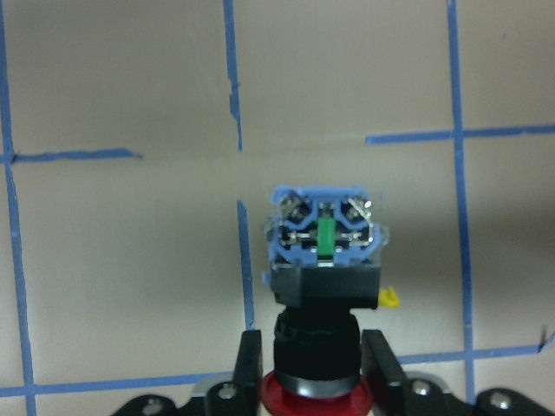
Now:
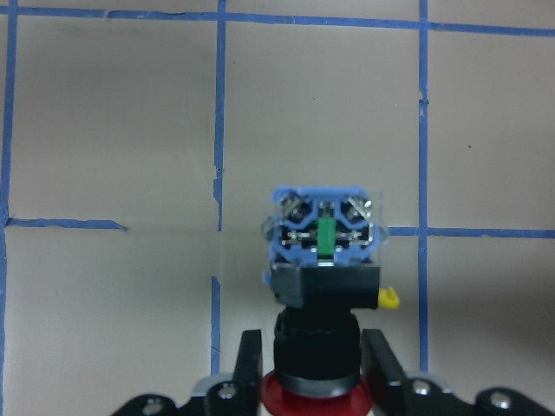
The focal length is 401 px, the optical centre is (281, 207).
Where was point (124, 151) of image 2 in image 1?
[128, 71]
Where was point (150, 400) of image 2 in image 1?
on the gripper
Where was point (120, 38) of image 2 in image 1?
out of view
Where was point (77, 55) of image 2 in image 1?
out of view
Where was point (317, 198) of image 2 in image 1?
moved
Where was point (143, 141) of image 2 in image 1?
[148, 59]
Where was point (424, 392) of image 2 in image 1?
on the gripper
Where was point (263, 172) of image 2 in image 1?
[281, 83]
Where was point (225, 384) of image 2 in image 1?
on the gripper
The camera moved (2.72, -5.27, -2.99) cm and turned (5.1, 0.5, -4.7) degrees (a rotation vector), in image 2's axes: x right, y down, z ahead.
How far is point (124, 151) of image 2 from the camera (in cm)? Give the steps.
Same point in image 1: (128, 71)
Lens distortion: small
With the camera's turn undone = (128, 71) rotated by (-5.1, -0.5, 4.7) degrees = (138, 98)
Parallax in y = 98 − 151 = -53 px
Pixels from centre = 98 − 207 = -109 px
Depth = (focal length × move down − pixels from centre × move ahead) / parallax = (401 × (-5.27) − (-109) × (-2.99)) / (-53) = (-2113.27 − 325.91) / (-53) = -2439.18 / (-53) = 46.0 cm
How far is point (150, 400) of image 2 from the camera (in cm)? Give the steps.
Same point in image 1: it moves with the camera, so can't triangulate
Estimated depth ≈ 10.5 cm
